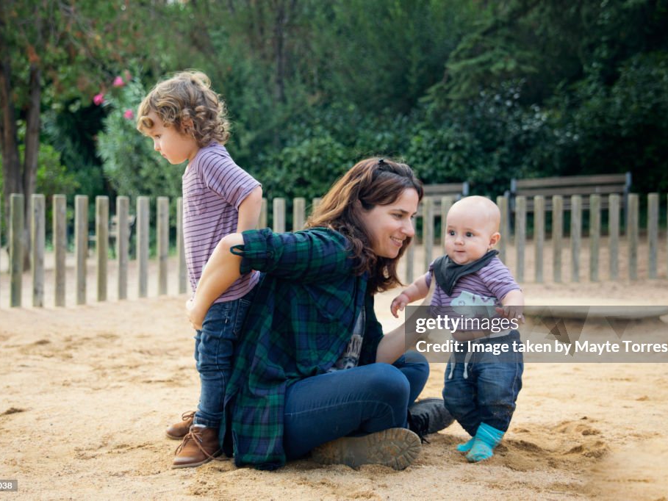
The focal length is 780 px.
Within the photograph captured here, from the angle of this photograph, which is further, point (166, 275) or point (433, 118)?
point (433, 118)

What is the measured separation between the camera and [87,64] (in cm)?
1034

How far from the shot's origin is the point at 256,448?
2800 mm

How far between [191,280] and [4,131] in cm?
771

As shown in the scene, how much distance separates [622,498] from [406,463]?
2.44 ft

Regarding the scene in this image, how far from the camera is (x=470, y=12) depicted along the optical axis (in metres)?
16.1

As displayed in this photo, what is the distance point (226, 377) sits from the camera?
2.85m

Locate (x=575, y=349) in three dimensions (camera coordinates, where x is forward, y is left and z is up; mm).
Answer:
(5435, -1686, -689)

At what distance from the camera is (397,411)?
285 cm

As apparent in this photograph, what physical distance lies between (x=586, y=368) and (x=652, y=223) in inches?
195

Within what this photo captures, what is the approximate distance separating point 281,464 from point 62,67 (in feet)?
28.6

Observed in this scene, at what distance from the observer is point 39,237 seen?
727cm

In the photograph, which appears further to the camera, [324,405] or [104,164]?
[104,164]

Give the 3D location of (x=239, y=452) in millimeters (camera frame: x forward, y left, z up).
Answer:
(2831, 342, -734)

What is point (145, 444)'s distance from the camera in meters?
3.24

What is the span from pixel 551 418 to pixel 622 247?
8571 millimetres

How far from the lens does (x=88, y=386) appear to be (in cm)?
438

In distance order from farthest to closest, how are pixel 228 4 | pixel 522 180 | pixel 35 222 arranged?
pixel 228 4
pixel 522 180
pixel 35 222

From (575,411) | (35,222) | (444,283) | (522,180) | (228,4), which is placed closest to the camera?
(444,283)

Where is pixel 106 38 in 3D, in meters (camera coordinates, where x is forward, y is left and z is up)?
(9.74, 2.84, 2.65)

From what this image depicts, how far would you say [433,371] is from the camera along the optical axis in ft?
16.1

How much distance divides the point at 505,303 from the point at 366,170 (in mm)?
723

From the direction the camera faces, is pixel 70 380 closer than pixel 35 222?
Yes
